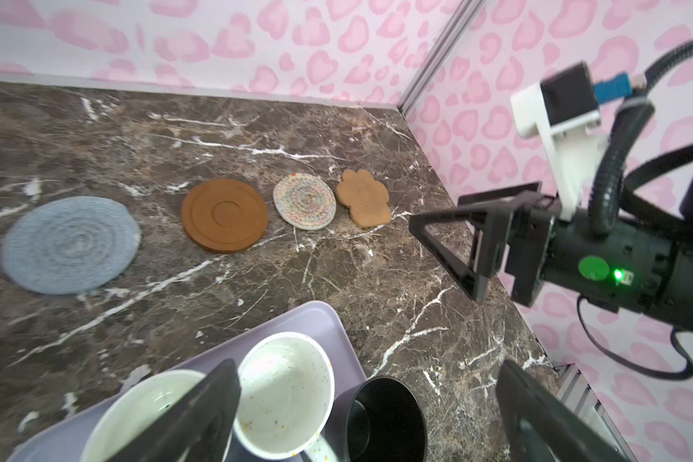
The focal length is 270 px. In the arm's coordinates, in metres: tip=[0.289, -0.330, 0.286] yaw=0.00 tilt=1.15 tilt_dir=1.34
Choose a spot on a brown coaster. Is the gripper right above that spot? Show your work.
Brown coaster: pixel (224, 208)
Spot straight below the gripper: (244, 415)
Gap right in the image ~ -0.083 m
Gap up in the image ~ 0.226 m
Image right, in the arm's axes = (cos(yaw), sin(yaw)) = (cos(0.00), sin(0.00)) = (1.000, 0.000)
Image up, in the arm's axes = (-sin(yaw), cos(yaw)) = (0.000, 1.000)
Move = gap right * image right + gap up * image up = -0.083 * (1.000, 0.000) + 0.226 * (0.000, 1.000) = (-0.083, 0.226) m
Target = tip + move = (0.289, -0.330) + (-0.083, 0.226) = (0.206, -0.104) m
Length of the move = sqrt((-0.083)**2 + 0.226**2) = 0.241 m
Lined up (within 0.02 m)? 0.241 >= 0.02, so no
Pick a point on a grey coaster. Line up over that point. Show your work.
Grey coaster: pixel (71, 245)
Spot straight below the gripper: (244, 415)
Gap right in the image ~ -0.208 m
Gap up in the image ~ 0.138 m
Image right, in the arm's axes = (cos(yaw), sin(yaw)) = (cos(0.00), sin(0.00)) = (1.000, 0.000)
Image up, in the arm's axes = (-sin(yaw), cos(yaw)) = (0.000, 1.000)
Move = gap right * image right + gap up * image up = -0.208 * (1.000, 0.000) + 0.138 * (0.000, 1.000) = (-0.208, 0.138) m
Target = tip + move = (0.289, -0.330) + (-0.208, 0.138) = (0.081, -0.192) m
Length of the move = sqrt((-0.208)**2 + 0.138**2) = 0.250 m
Lined up already (within 0.02 m)? 0.250 >= 0.02, so no
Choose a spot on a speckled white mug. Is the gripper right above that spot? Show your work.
Speckled white mug: pixel (285, 369)
Spot straight below the gripper: (244, 415)
Gap right in the image ~ 0.034 m
Gap up in the image ~ 0.042 m
Image right, in the arm's axes = (cos(yaw), sin(yaw)) = (cos(0.00), sin(0.00)) = (1.000, 0.000)
Image up, in the arm's axes = (-sin(yaw), cos(yaw)) = (0.000, 1.000)
Move = gap right * image right + gap up * image up = 0.034 * (1.000, 0.000) + 0.042 * (0.000, 1.000) = (0.034, 0.042) m
Target = tip + move = (0.289, -0.330) + (0.034, 0.042) = (0.323, -0.288) m
Length of the move = sqrt(0.034**2 + 0.042**2) = 0.054 m
Lined up (within 0.02 m)? 0.054 >= 0.02, so no
